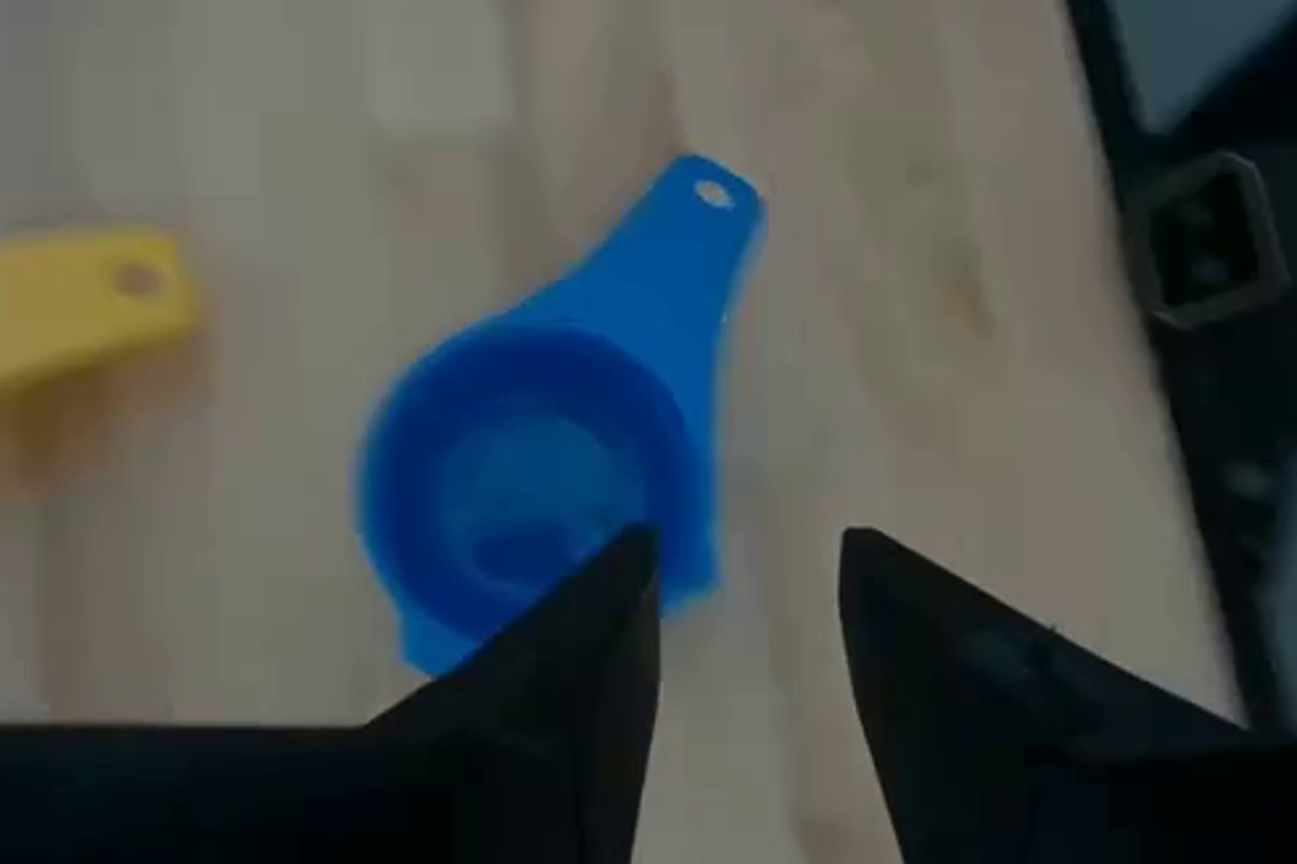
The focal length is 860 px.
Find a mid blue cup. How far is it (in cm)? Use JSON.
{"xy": [542, 482], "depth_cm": 23.1}
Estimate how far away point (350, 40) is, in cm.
25.5
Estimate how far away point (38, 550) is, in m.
0.216
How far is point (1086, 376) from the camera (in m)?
0.280
